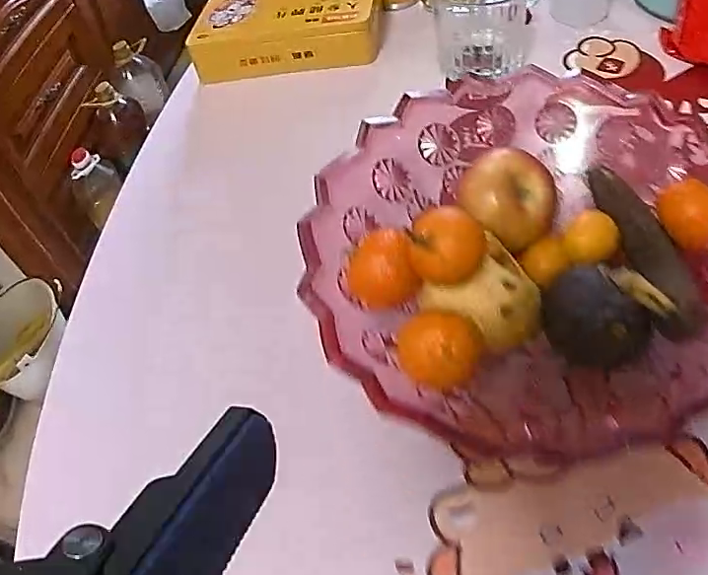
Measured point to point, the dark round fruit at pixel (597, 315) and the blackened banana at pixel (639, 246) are 2.7 in apart.
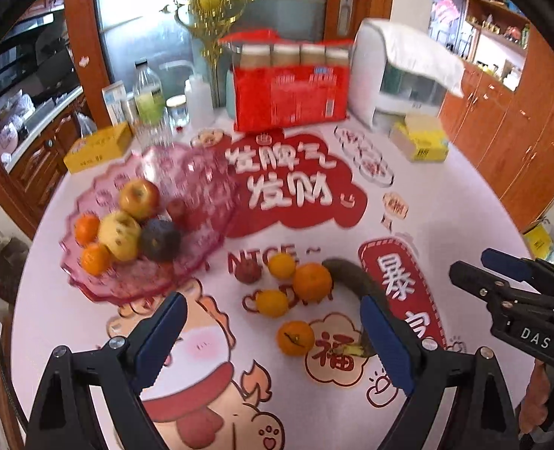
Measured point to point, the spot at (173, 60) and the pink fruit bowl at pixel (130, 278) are 22.0 in apart.
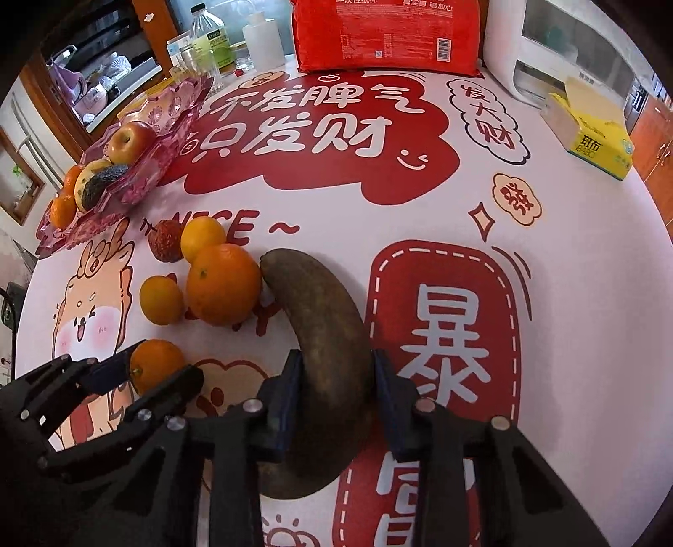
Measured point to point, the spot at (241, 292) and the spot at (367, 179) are 4.8 in apart.
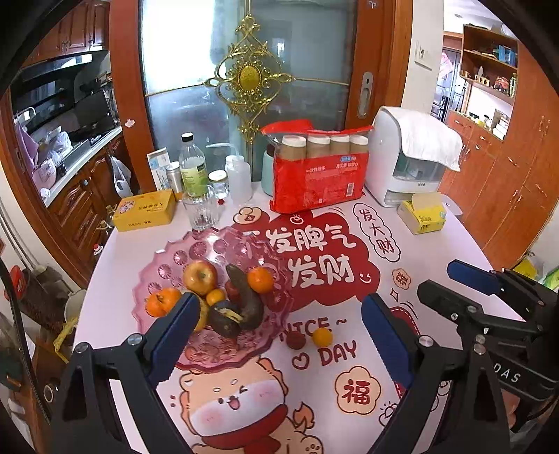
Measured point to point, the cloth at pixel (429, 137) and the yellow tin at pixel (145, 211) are 30.7 in apart.
